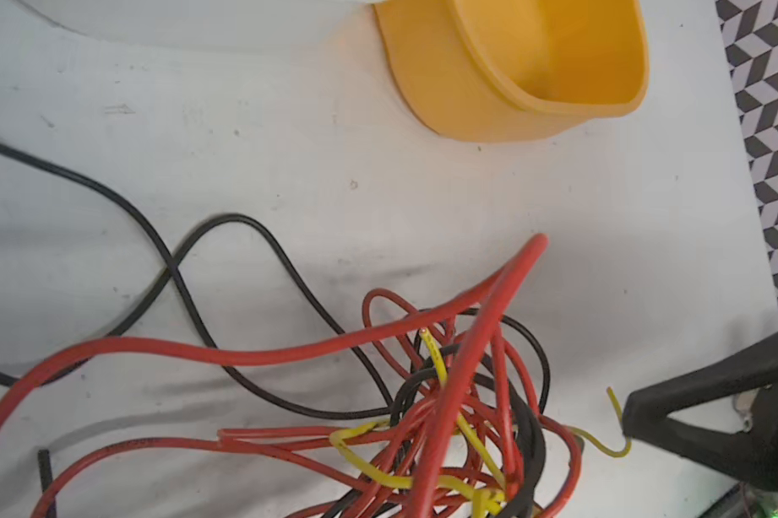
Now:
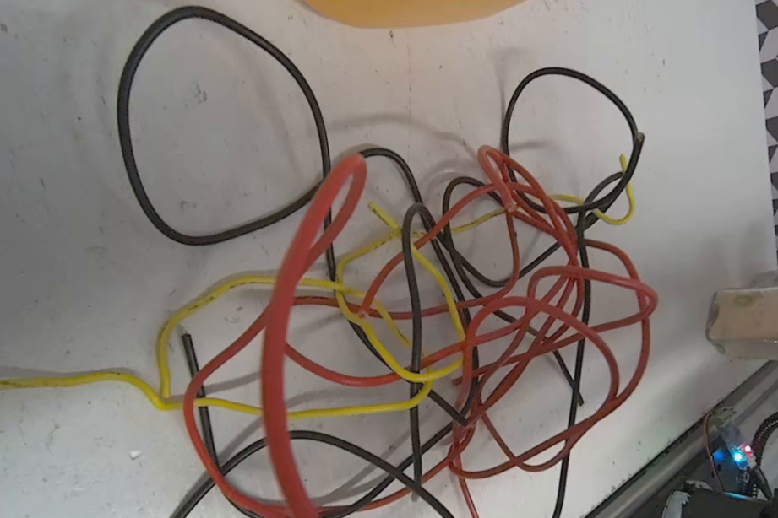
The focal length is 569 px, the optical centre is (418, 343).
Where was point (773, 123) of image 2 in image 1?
[769, 232]
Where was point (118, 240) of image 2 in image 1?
[297, 285]
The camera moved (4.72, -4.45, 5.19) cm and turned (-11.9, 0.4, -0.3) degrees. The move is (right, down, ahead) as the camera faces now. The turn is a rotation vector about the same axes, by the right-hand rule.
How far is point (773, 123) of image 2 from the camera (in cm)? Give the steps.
Same point in image 1: (769, 232)
Lens distortion: small, but non-square pixels can throw off triangulation
Estimated depth ≈ 55.3 cm
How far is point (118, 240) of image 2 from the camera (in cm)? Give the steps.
Same point in image 1: (297, 285)
Lens distortion: small
With the camera's turn undone = (297, 285) rotated by (11.9, -0.4, 0.3) degrees = (288, 160)
Shift in x = 288 - 118 = 170 px
Pixels from centre = 288 - 418 = -130 px
Depth = (focal length * move right - pixels from centre * move ahead) / shift = (569 * 4.72 - (-130) * 5.19) / 170 = (2685.68 - (-674.7)) / 170 = 3360.38 / 170 = 19.8 cm
